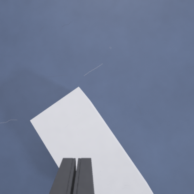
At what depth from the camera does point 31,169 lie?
0.897 ft

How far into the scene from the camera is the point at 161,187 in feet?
0.839

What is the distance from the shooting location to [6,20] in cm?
31.2

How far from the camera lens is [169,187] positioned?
0.255 m

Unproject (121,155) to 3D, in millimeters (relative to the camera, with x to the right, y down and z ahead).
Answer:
(20, 49, 187)

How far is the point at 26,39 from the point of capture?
0.304 meters

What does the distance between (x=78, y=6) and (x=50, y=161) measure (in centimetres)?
20.6

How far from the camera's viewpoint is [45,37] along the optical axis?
30.1cm

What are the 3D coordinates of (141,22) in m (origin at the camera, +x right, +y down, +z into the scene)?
(0.058, -0.097, 0.292)

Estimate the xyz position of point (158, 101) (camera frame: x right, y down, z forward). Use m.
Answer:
(0.074, 0.006, 0.273)

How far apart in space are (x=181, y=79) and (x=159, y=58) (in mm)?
37

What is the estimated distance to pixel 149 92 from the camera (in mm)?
275

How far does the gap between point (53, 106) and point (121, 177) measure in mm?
84

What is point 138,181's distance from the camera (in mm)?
182

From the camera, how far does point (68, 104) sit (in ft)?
0.651

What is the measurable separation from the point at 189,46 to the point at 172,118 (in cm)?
9.3
